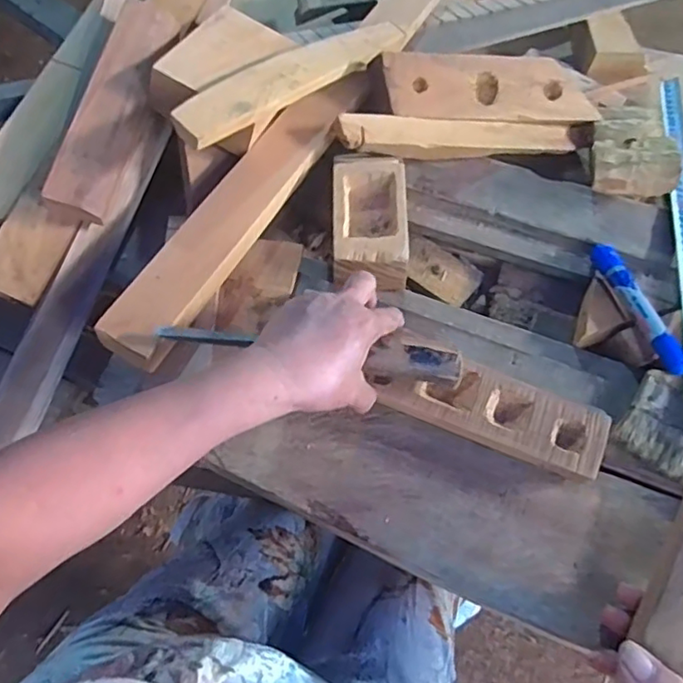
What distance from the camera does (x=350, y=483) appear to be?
0.47m

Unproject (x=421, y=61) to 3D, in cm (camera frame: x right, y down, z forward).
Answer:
(7.7, -27.0, 56.0)

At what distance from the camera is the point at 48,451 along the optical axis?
1.037 feet

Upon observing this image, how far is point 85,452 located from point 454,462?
0.28 metres

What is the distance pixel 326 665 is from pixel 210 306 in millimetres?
305

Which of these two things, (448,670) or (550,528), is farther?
(448,670)

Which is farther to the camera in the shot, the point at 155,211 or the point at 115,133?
the point at 155,211

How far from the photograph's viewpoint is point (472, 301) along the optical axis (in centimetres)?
57.9

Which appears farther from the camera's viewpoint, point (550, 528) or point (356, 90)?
point (356, 90)

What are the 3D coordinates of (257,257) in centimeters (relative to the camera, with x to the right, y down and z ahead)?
(-7.5, -7.5, 52.7)

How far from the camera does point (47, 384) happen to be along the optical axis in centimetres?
49.7

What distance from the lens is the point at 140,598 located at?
48.4 centimetres

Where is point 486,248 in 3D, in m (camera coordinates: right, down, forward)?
(0.140, -0.090, 0.576)

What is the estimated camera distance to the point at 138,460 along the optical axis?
33.4 centimetres

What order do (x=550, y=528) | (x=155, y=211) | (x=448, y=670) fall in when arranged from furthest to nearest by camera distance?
(x=155, y=211)
(x=448, y=670)
(x=550, y=528)

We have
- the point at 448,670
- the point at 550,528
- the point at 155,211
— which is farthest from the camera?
the point at 155,211

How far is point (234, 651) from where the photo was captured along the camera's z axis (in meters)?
0.37

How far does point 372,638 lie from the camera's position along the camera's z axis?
49.7 cm

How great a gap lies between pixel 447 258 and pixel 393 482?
233 millimetres

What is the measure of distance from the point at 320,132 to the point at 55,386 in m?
0.33

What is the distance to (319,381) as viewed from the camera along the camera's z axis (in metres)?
0.40

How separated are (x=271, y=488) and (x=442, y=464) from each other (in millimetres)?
136

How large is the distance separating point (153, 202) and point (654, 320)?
1.515 ft
